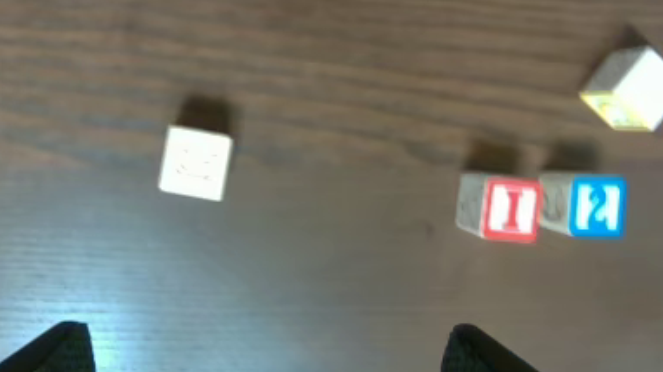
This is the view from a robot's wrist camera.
Input: How far must I translate sideways so my jaws align with the block near (634, 91) in inches?
Output: 7 to the right
Input: how far ahead of the gripper tips is the block near (634, 91) along its axis
Answer in inches. Leave out the unit.
Output: 8
